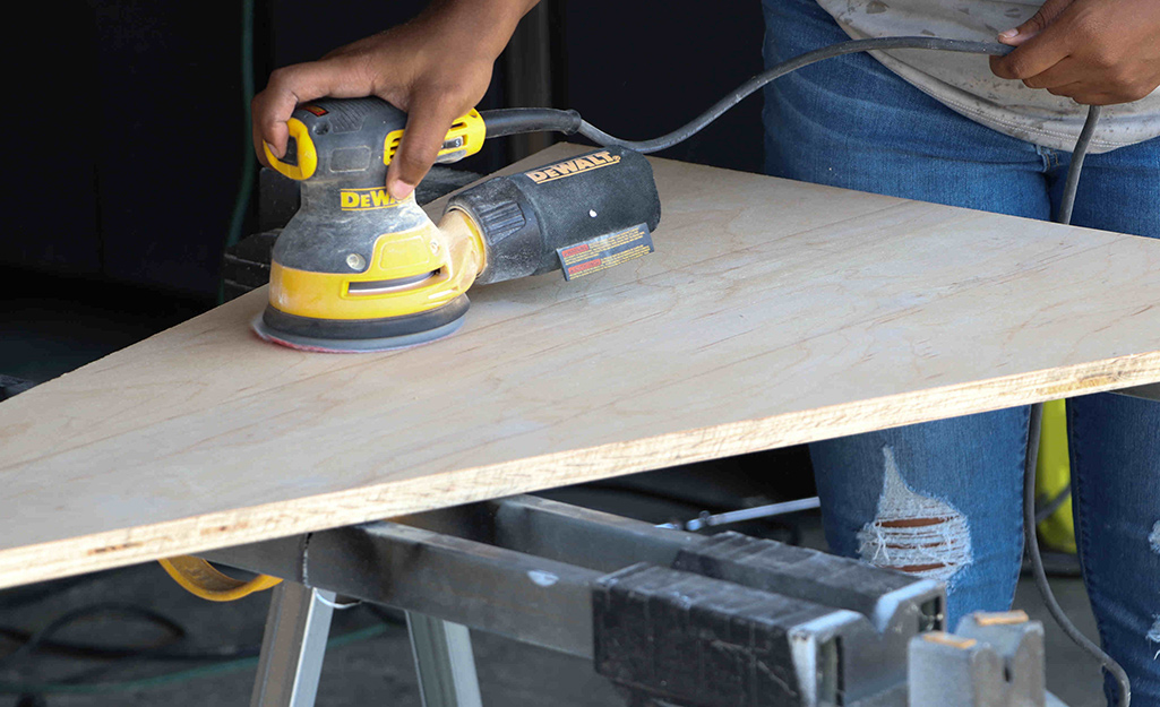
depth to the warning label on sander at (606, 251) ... 115 centimetres.
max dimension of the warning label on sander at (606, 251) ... 6 centimetres.
